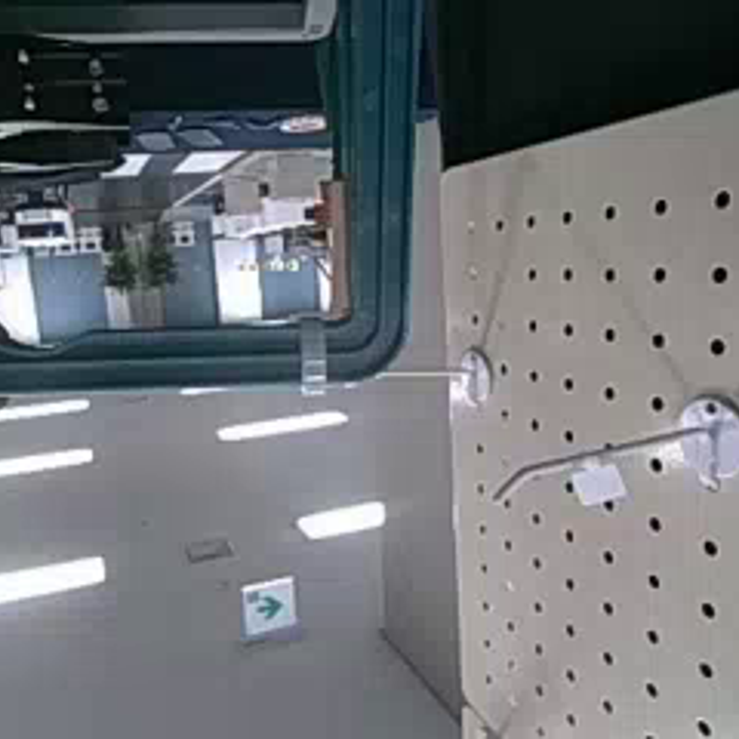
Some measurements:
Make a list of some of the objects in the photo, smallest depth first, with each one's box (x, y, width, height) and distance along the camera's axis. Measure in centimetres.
white pegboard hook: [376, 348, 117, 58]; 43.4 cm
green exit sign: [240, 576, 59, 64]; 307.8 cm
ceiling light: [296, 502, 89, 37]; 367.0 cm
ceiling light: [219, 413, 129, 27]; 438.3 cm
green plant: [105, 249, 34, 44]; 557.4 cm
green plant: [145, 243, 34, 46]; 566.3 cm

